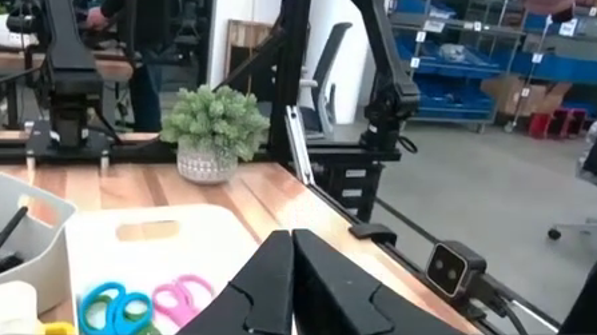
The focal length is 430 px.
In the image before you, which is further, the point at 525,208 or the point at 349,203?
the point at 525,208

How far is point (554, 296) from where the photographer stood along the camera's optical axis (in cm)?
215.4

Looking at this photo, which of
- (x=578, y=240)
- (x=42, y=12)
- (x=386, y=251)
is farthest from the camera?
(x=578, y=240)

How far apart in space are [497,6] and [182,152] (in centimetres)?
548.6

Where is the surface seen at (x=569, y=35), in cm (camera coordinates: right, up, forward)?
(301.9, 147.9, 515.5)

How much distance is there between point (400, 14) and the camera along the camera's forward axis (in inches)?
196.54

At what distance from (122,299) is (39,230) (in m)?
0.116

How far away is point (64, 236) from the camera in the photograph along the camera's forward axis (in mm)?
321

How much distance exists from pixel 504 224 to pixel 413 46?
9.028ft

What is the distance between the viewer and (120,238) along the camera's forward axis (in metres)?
0.360

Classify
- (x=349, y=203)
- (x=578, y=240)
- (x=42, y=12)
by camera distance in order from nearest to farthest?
(x=42, y=12) → (x=349, y=203) → (x=578, y=240)

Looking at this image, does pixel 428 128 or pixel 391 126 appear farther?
pixel 428 128

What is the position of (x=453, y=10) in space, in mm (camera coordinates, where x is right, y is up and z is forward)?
(1742, 1787, 5117)

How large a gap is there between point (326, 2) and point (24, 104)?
268.8cm

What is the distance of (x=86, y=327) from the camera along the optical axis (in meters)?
0.308

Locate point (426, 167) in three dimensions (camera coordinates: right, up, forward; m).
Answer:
(1.095, -0.003, 3.858)

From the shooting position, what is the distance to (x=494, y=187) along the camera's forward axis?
3.635m

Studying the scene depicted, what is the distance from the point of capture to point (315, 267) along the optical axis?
82 millimetres

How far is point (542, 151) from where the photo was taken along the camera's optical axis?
502.3cm

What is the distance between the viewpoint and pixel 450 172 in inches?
150.59

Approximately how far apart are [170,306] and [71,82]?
1.343 ft

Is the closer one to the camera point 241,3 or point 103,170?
point 103,170

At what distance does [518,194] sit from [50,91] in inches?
142.00
